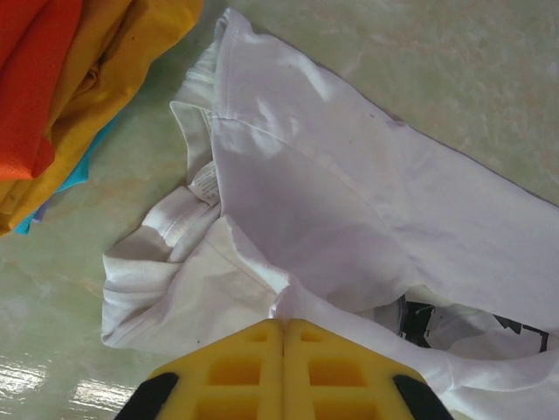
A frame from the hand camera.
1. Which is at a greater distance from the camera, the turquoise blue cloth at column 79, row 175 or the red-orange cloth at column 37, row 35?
the turquoise blue cloth
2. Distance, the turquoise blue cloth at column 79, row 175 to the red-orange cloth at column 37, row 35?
~8 cm
